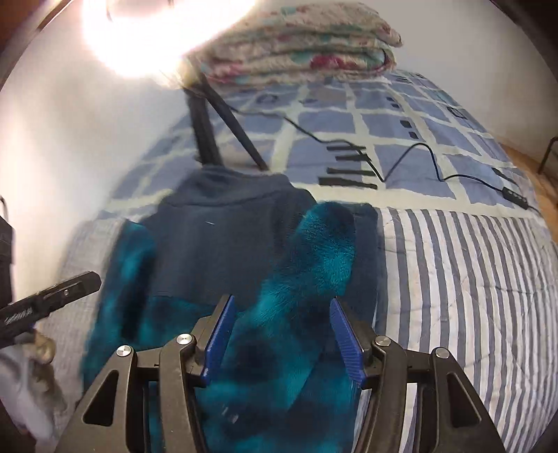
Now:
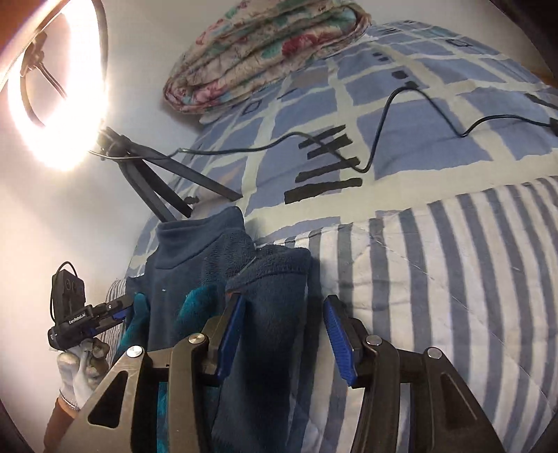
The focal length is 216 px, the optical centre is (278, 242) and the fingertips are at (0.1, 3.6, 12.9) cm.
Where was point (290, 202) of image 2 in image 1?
[323, 185]
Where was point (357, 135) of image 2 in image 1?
[374, 157]
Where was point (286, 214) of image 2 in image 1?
[323, 192]
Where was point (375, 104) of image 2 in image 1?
[388, 139]
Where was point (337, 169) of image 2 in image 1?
[360, 174]
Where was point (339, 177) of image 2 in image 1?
[362, 180]
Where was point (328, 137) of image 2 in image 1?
[352, 150]
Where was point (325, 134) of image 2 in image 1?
[348, 147]
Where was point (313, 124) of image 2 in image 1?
[335, 135]
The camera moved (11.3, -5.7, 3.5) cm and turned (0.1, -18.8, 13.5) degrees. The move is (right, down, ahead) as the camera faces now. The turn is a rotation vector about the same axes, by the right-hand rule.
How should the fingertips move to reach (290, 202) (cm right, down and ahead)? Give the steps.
Match in image 1: (323, 185)
Lens distortion: small
Without the rotation = (323, 185) rotated by (-0.1, 18.8, -13.5) degrees = (387, 159)
Parallax in x = 387 - 290 = 97 px
Pixels from centre = 387 - 278 = 109 px
Depth = (focal length × move right - pixels from centre × move ahead) / parallax = (216 × 11.3 - 109 × 3.5) / 97 = (2440.8 - 381.5) / 97 = 2059.3 / 97 = 21.2 cm
Right of the camera = (x - centre x) × depth / focal length = (290 - 278) × 21.2 / 216 = 1.2 cm
Down from the camera = (y - centre y) × depth / focal length = (202 - 242) × 21.2 / 216 = -3.9 cm
Offset = (right, down, depth) - fingertips = (1.2, -3.9, 21.2) - (0.1, 3.6, 12.9) = (1.1, -7.5, 8.3) cm
Between the fingers? no
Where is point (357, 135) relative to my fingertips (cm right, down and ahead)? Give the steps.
Match in image 1: (374, 157)
Lens distortion: large, but it has little effect on this depth
Without the rotation = (374, 157) rotated by (-0.1, 18.8, -13.5) degrees = (446, 105)
Parallax in x = 446 - 357 = 89 px
Pixels from centre = 446 - 278 = 168 px
Depth = (focal length × move right - pixels from centre × move ahead) / parallax = (216 × 11.3 - 168 × 3.5) / 89 = (2440.8 - 588) / 89 = 1852.8 / 89 = 20.8 cm
Right of the camera ≈ 8.7 cm
Down from the camera ≈ -11.9 cm
Offset = (right, down, depth) - fingertips = (8.7, -11.9, 20.8) - (0.1, 3.6, 12.9) = (8.6, -15.5, 7.9) cm
Between the fingers? no
